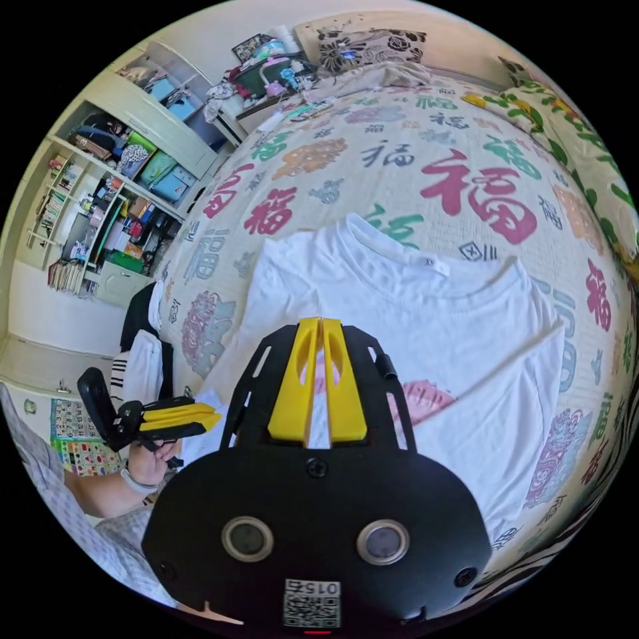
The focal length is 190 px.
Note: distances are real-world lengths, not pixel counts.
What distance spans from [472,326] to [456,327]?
0.02 meters

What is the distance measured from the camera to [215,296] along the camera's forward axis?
371 mm

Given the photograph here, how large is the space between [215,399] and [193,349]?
0.14m

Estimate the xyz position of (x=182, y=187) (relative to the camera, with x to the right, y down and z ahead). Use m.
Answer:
(-1.705, -1.701, 1.535)

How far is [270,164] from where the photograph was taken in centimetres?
42.3

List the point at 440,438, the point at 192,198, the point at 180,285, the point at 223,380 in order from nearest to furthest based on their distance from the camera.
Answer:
the point at 440,438, the point at 223,380, the point at 180,285, the point at 192,198

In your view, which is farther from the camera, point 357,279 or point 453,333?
point 357,279

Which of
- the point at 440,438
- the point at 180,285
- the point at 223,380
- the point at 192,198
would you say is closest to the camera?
the point at 440,438

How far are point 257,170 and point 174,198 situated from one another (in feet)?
7.19

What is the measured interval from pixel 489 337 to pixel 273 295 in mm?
316

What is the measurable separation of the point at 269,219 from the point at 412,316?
1.123 feet

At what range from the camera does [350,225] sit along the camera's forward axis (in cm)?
24.7

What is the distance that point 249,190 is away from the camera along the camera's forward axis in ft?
1.39

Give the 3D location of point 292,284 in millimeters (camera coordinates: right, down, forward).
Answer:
(-45, -64, 285)

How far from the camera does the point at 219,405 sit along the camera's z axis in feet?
0.99

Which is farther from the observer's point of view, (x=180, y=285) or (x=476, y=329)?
(x=180, y=285)

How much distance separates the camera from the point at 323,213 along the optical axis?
0.30 meters

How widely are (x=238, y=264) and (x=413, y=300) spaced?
340 millimetres

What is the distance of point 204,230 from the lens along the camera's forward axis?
46.8cm

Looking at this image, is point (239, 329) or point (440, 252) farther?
point (239, 329)

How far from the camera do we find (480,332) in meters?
0.18

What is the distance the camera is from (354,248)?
0.830 feet

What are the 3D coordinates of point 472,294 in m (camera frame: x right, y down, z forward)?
(0.193, -0.040, 0.190)
